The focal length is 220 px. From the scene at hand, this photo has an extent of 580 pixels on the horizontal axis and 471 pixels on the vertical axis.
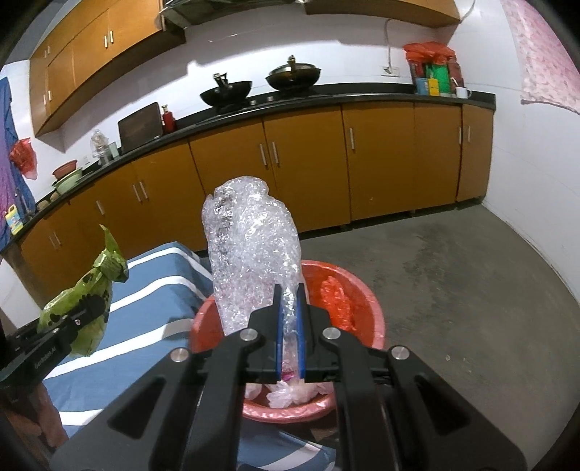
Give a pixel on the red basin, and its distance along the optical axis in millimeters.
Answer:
(369, 319), 283 millimeters

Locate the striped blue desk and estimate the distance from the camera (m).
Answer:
(156, 290), 0.388 m

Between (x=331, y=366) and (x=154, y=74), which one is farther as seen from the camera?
(x=154, y=74)

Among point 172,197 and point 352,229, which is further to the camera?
point 352,229

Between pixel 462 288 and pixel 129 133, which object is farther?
pixel 129 133

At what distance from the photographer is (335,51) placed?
1139 mm

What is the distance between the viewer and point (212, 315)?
0.34 metres

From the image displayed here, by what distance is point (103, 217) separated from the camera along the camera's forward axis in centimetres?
110.7

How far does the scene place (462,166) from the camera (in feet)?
3.43

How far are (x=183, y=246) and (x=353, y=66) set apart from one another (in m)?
1.58

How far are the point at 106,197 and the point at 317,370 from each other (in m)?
1.54

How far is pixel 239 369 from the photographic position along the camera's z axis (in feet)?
0.20

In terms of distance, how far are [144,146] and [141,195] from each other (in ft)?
0.94

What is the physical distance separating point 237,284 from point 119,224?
1482 mm

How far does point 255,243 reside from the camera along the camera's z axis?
0.14 m

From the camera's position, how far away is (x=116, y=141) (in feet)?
4.35

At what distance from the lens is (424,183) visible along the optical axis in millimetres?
1129

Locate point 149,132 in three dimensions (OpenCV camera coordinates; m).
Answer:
(-1.045, -0.780, 1.302)

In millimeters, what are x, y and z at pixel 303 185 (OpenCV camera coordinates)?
(74, -262, 1117)
